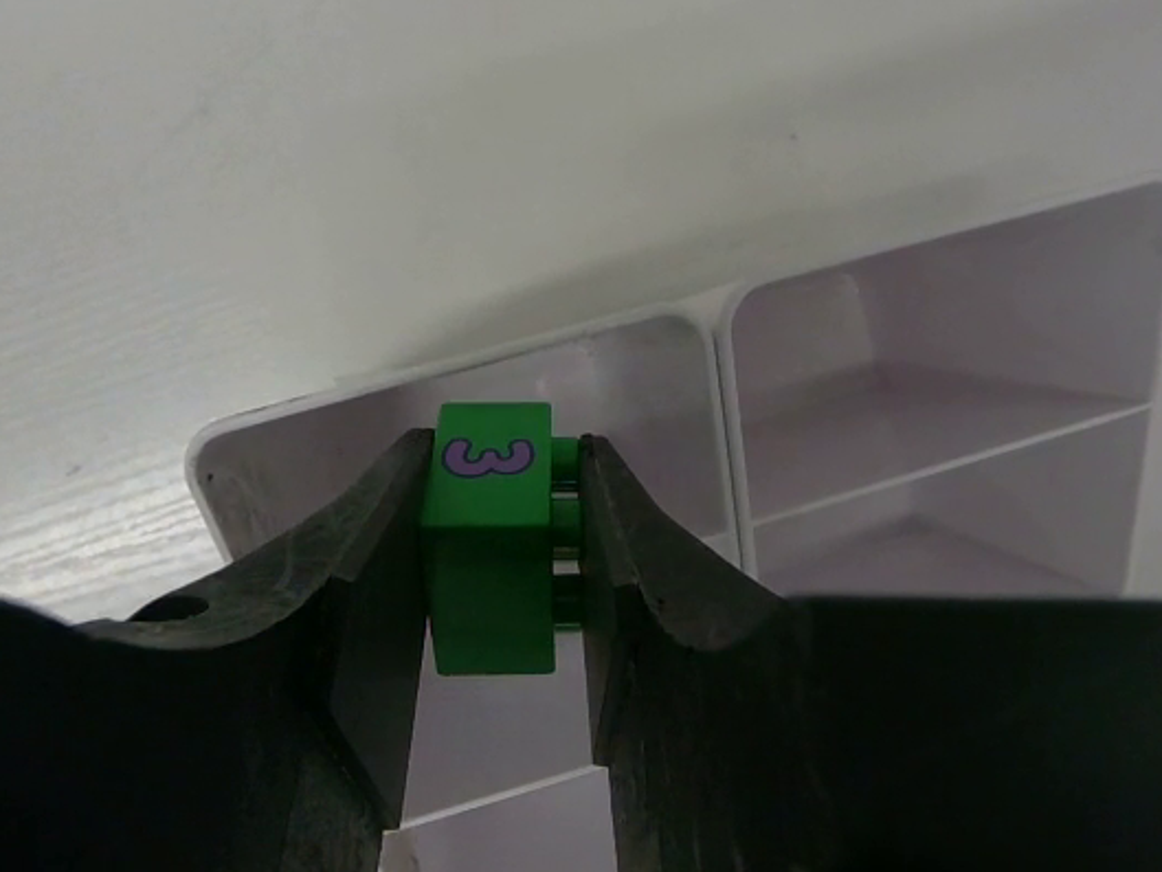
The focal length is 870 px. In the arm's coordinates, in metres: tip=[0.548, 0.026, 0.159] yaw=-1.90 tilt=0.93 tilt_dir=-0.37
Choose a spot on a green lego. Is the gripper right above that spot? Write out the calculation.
Green lego: pixel (493, 537)
Where the gripper would land: (506, 455)
Offset right in the picture: about -0.002 m
Offset up in the picture: about -0.010 m
Picture right, in the arm's axes = (cos(yaw), sin(yaw)) = (cos(-1.90), sin(-1.90)) = (-0.323, -0.946)
Picture up, in the arm's axes = (-sin(yaw), cos(yaw)) = (0.946, -0.323)
Move = offset right * picture right + offset up * picture up = -0.002 * (-0.323, -0.946) + (-0.010) * (0.946, -0.323) = (-0.009, 0.005) m
Target = tip + move = (0.548, 0.026) + (-0.009, 0.005) = (0.539, 0.031) m
Length of the move = sqrt((-0.009)^2 + 0.005^2) = 0.010 m
Lined up (within 0.02 m)? 0.010 < 0.02, so yes
